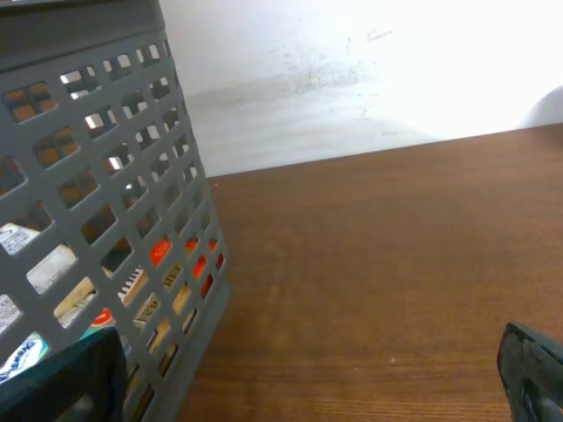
Question: what's the in-plane offset to the grey slotted basket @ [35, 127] from the tool tip's line
Measure in inches.
Answer: 5.1 to the left / 1.2 up

Question: Ignoring left-right and up-down, how far ahead of the fingers along the gripper's axis is the grey slotted basket? Measure in inches. Just the number.
Answer: 4.1

